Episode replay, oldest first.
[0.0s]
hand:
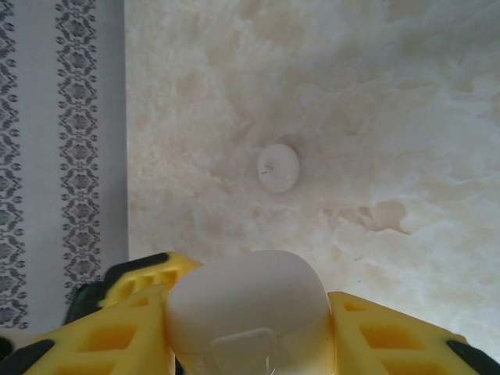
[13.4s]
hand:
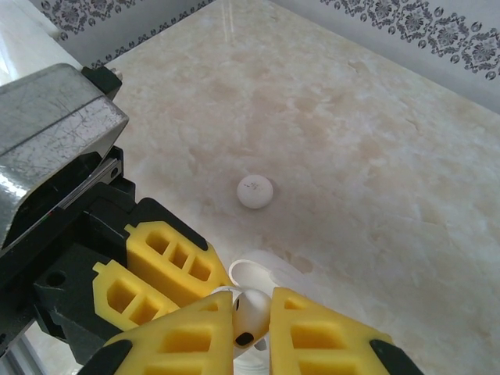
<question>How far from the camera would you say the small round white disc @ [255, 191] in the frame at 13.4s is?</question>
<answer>417 mm</answer>
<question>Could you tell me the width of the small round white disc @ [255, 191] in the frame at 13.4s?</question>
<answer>49 mm</answer>
